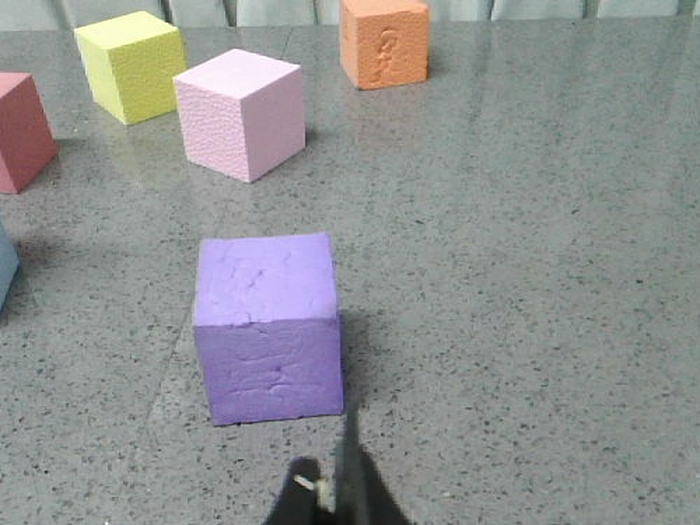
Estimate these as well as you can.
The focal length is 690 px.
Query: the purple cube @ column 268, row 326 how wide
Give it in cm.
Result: about 5.7 cm
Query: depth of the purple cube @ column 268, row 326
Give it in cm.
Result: about 27.1 cm
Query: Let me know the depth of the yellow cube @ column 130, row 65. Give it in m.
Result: about 0.518 m
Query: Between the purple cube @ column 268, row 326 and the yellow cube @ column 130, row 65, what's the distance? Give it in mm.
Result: about 336 mm
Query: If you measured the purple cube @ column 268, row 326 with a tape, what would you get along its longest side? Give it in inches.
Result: about 3.2 in
